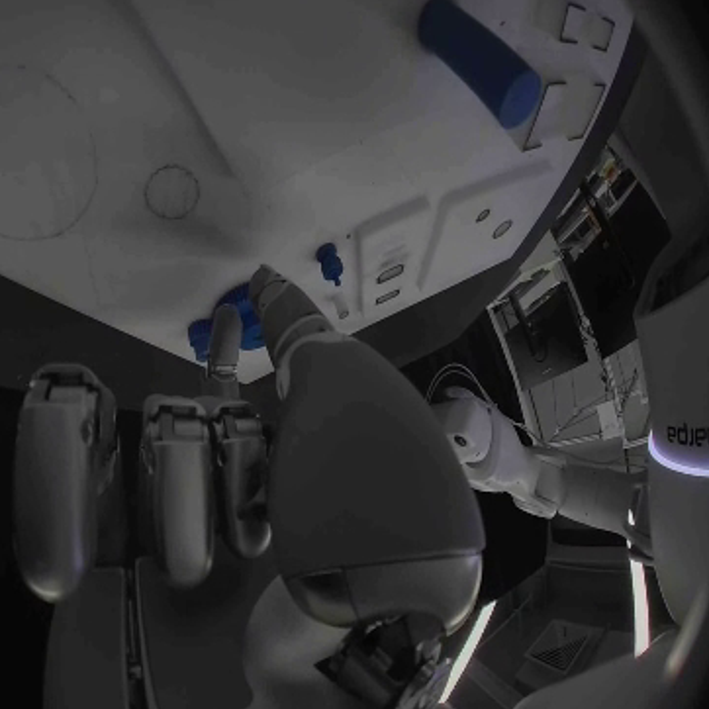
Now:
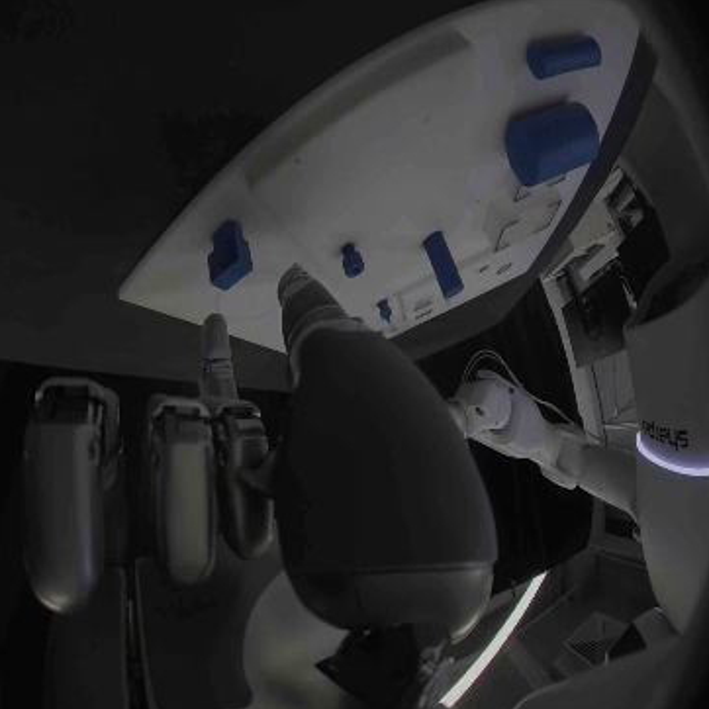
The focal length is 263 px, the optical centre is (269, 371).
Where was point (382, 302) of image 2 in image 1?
[326, 248]
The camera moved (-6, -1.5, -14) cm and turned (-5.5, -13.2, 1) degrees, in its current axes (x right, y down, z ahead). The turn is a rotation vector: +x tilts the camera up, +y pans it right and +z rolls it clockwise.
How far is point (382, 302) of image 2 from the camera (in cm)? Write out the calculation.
In image 1: (326, 248)
Lens distortion: too large to triangulate
Estimated depth ≈ 27.7 cm
